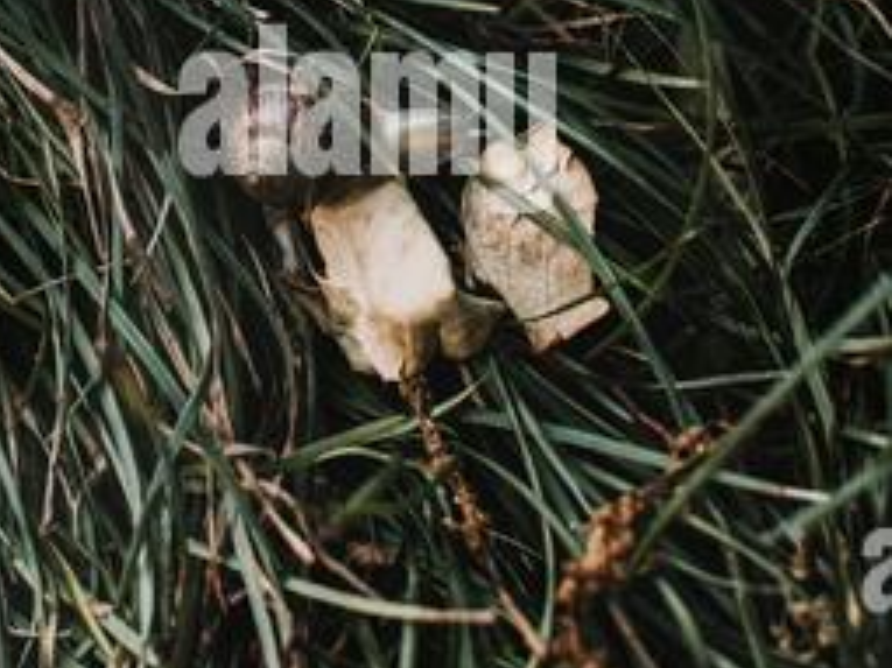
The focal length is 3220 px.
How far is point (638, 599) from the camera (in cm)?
72.7
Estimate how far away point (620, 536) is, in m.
0.706
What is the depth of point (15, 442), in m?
0.766
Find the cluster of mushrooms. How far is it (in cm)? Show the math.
Location: (407, 257)
Edges: (225, 169), (592, 281)
Apparent span = sqrt((592 - 225)^2 + (281 - 169)^2) = 384 px
Actual span ≈ 9.2 cm
Distance = focal length * actual span / apparent span = 3220 * 9.2 / 384 = 77.1 cm
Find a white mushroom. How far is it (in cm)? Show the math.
Location: (533, 236)
Edges: (512, 141), (554, 344)
Apparent span = sqrt((554 - 512)^2 + (344 - 141)^2) = 207 px
Actual span ≈ 5.0 cm
Distance = focal length * actual span / apparent span = 3220 * 5.0 / 207 = 77.8 cm
